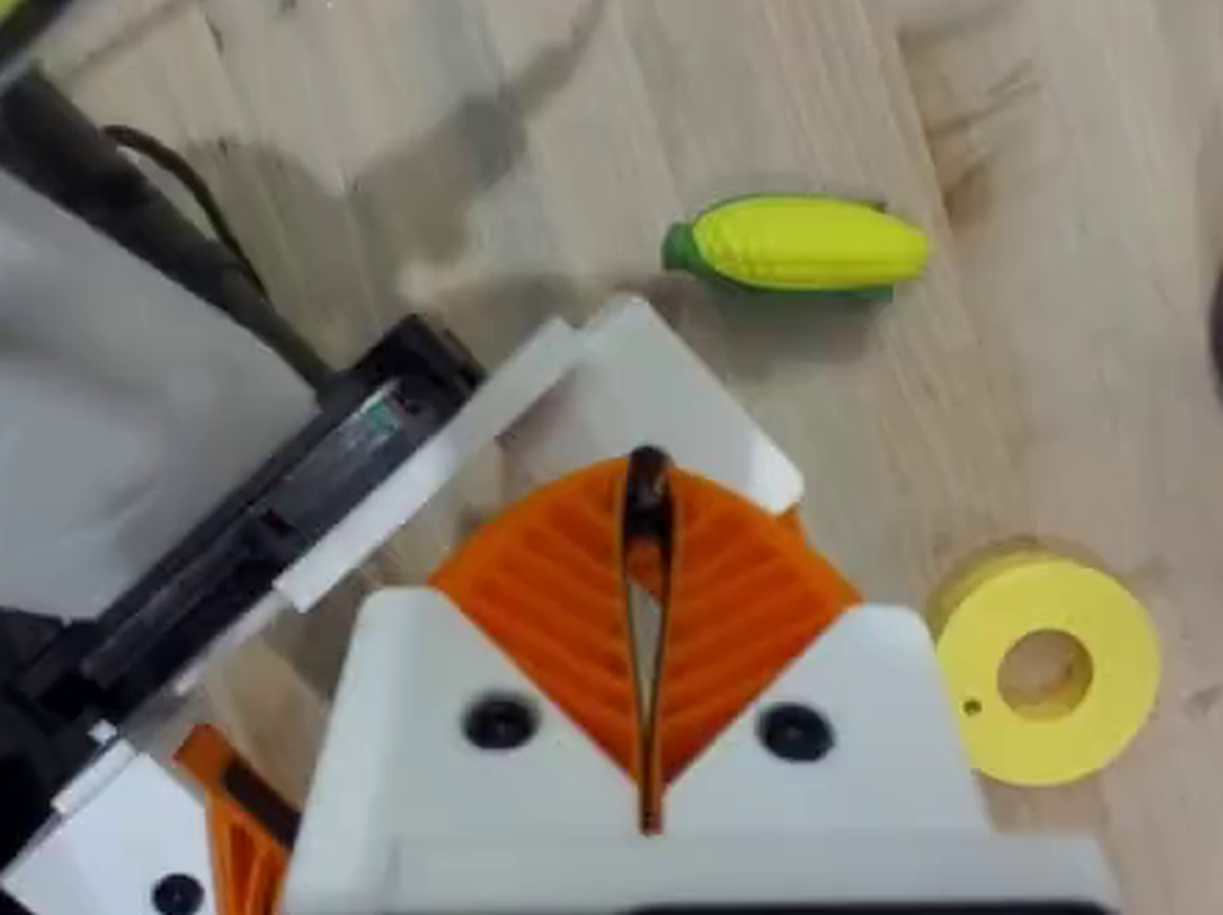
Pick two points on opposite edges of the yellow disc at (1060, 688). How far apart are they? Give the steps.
Physical size ≈ 9.0 cm
Opposite edges: (1017, 550), (1086, 772)
Size in the image = √((1086 − 1017)² + (772 − 550)²) = 232 px
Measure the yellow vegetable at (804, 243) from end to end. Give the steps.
Physical size ≈ 8.9 cm
Opposite edges: (670, 234), (927, 253)
Size in the image = √((927 − 670)² + (253 − 234)²) = 258 px
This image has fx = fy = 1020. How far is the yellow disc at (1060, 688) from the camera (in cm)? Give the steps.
Depth = focal length × physical size / size in the image = 1020 × 9.0 / 232 = 39.6 cm
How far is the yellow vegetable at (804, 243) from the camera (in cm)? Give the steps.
Depth = focal length × physical size / size in the image = 1020 × 8.9 / 258 = 35.2 cm
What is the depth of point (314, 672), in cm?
38.5
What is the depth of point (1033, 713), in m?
0.389
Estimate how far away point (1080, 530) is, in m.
0.390
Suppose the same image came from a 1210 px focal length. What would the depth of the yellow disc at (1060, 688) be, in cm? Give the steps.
Depth = focal length × physical size / size in the image = 1210 × 9.0 / 232 = 46.9 cm
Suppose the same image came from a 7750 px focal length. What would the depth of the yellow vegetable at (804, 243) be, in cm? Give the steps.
Depth = focal length × physical size / size in the image = 7750 × 8.9 / 258 = 267.3 cm
